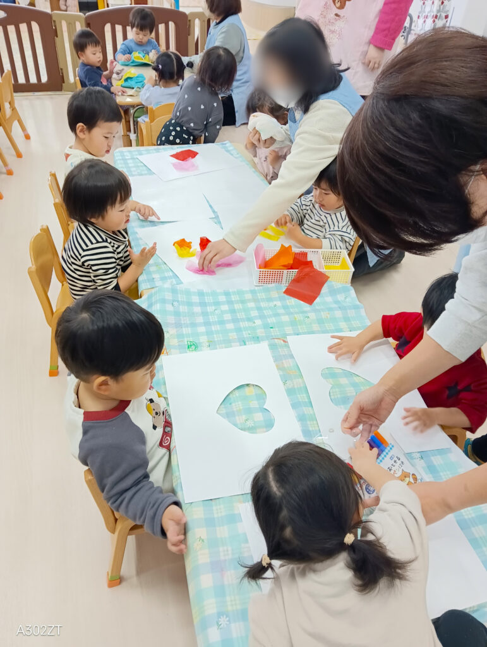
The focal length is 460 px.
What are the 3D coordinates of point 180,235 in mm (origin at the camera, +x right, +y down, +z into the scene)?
(-213, -300, 1581)

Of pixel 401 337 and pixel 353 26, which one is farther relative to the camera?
pixel 353 26

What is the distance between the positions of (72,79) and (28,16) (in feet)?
1.80

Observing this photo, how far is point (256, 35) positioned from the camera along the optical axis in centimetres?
445

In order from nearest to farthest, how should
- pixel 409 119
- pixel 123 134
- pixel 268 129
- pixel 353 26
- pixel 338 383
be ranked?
pixel 409 119 → pixel 338 383 → pixel 268 129 → pixel 353 26 → pixel 123 134

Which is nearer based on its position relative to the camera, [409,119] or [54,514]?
[409,119]

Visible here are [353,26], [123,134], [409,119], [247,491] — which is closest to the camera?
[409,119]

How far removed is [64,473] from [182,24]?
4182mm

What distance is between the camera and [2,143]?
346 cm

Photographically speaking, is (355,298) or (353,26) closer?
(355,298)

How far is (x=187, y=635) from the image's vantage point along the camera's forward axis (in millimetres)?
1211

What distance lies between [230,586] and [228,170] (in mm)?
1665

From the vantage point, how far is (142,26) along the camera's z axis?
3.44 metres

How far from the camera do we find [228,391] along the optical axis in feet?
3.45

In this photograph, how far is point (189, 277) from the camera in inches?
55.4

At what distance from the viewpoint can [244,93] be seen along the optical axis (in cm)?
318

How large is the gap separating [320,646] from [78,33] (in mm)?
3976

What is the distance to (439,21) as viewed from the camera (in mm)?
2971

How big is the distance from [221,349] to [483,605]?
719 millimetres

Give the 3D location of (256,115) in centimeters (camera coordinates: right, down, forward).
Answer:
(5, -89, 198)

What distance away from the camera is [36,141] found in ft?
11.6

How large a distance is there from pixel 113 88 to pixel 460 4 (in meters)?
2.21

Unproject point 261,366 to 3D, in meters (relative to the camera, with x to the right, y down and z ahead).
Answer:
(0.04, 0.10, 1.12)
